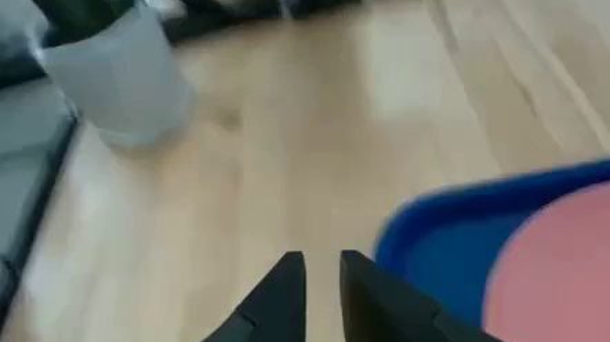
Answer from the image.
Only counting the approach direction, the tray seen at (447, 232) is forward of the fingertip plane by 226 millimeters.
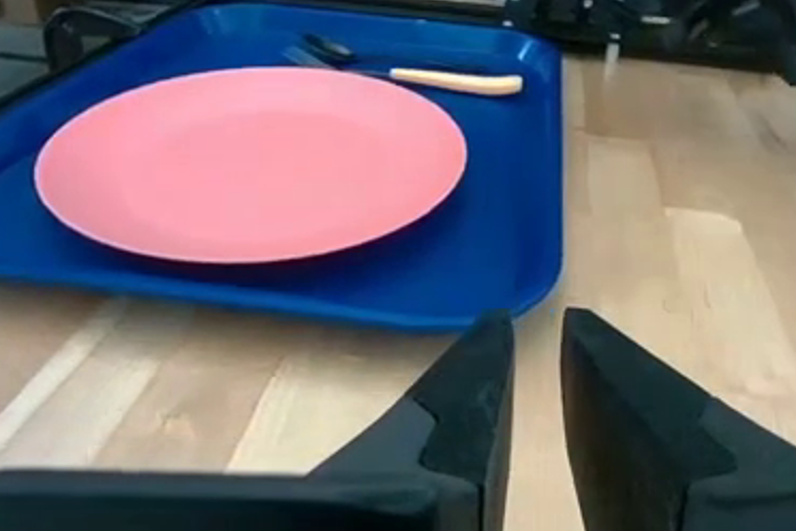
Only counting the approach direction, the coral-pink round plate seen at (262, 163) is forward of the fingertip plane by 345 millimeters.
